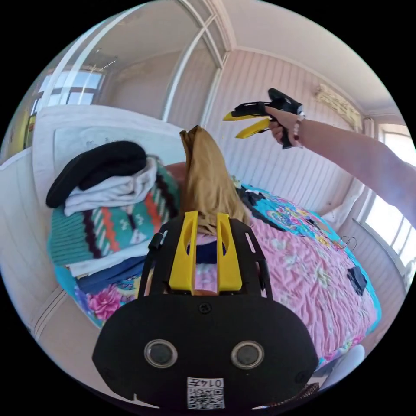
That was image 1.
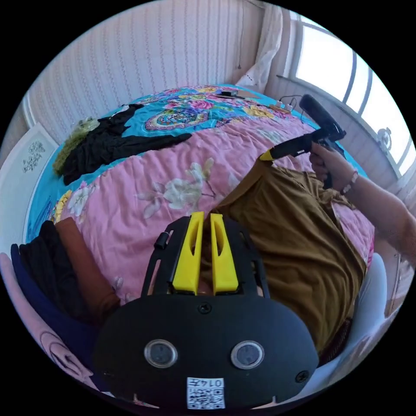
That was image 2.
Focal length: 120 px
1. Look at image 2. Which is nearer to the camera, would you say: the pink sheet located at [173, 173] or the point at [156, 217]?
point at [156, 217]
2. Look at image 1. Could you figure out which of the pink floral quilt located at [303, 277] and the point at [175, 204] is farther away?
pink floral quilt located at [303, 277]
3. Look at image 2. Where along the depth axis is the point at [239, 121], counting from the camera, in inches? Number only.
18.7
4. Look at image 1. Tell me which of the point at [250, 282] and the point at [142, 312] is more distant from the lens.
point at [250, 282]
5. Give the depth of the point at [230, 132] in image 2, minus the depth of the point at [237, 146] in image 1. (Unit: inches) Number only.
-48.7
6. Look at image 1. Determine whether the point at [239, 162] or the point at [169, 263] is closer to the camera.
point at [169, 263]
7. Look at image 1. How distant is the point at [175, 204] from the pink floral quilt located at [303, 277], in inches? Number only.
26.3
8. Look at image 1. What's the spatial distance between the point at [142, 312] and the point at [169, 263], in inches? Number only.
1.4
